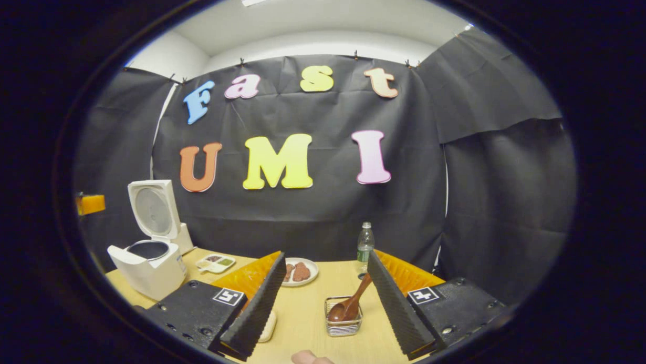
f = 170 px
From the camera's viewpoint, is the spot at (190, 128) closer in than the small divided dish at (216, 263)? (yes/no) No.
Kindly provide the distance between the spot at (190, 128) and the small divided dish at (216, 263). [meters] 0.861 m.
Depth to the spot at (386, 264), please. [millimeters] 112 mm.
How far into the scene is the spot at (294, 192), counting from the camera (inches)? 31.1 in.
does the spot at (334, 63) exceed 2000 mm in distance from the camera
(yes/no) No.
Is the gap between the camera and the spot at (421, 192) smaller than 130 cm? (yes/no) Yes.
